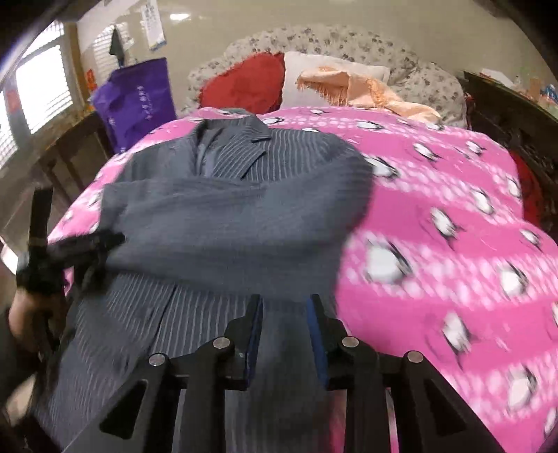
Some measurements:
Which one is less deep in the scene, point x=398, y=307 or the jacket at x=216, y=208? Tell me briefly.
Of point x=398, y=307 and the jacket at x=216, y=208, nearest the camera position is point x=398, y=307.
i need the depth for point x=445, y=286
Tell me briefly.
In this image, the depth of point x=445, y=286 is roughly 17.9 cm.
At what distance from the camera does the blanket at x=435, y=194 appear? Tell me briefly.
The blanket at x=435, y=194 appears at a camera distance of 22.8 cm.
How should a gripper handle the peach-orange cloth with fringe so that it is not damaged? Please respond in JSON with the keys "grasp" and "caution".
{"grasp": "Pinch a thick fold of the fabric gently and lift slowly", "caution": "Avoid pulling on the fringe, as its strands may snag or tear"}
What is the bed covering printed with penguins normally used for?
It is normally used to cover a bed or to keep a person warm.
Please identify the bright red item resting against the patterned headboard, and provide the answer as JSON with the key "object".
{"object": "cushion"}
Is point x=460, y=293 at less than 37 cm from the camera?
yes
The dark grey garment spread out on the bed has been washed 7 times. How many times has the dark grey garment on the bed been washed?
The dark grey garment has been washed 7 times.
